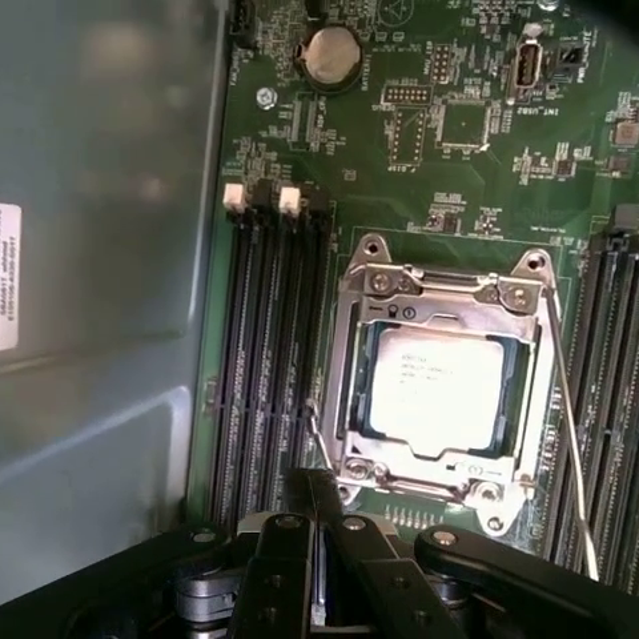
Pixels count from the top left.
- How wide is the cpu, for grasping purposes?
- approximately 4.4 centimeters
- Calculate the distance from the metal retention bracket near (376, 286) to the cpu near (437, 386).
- approximately 4.1 centimeters
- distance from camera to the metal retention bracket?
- approximately 18.8 centimeters
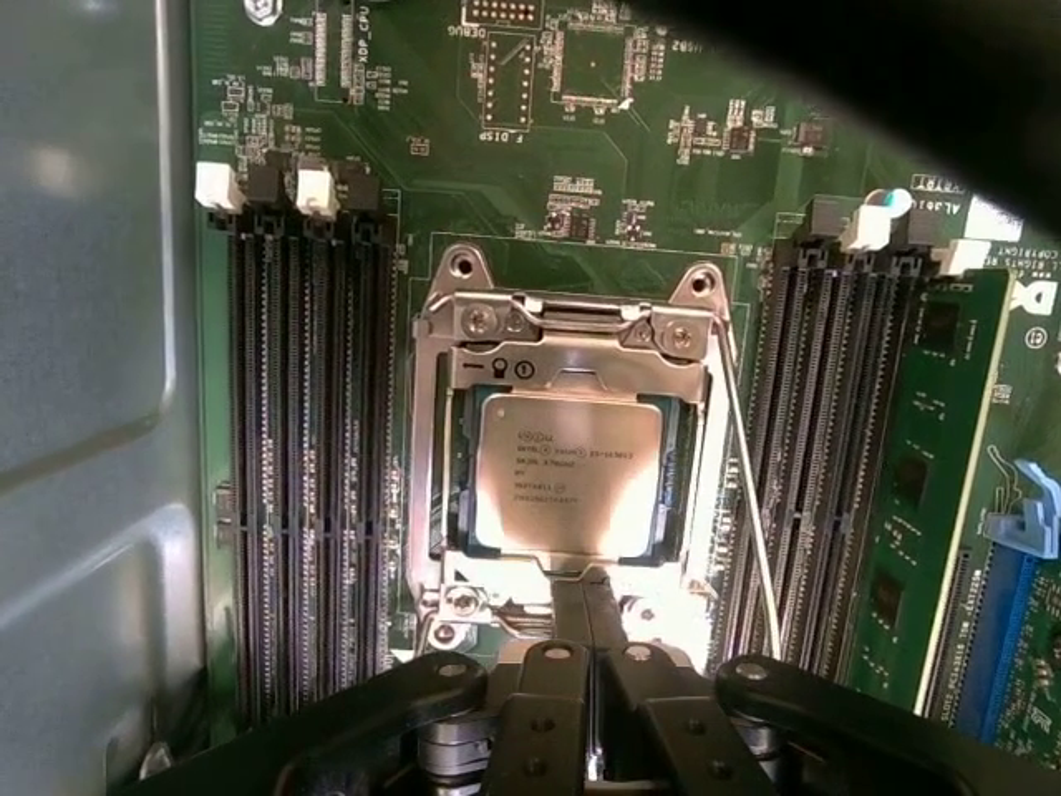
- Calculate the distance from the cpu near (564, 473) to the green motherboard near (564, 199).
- approximately 6.3 centimeters
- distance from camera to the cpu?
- approximately 15.5 centimeters
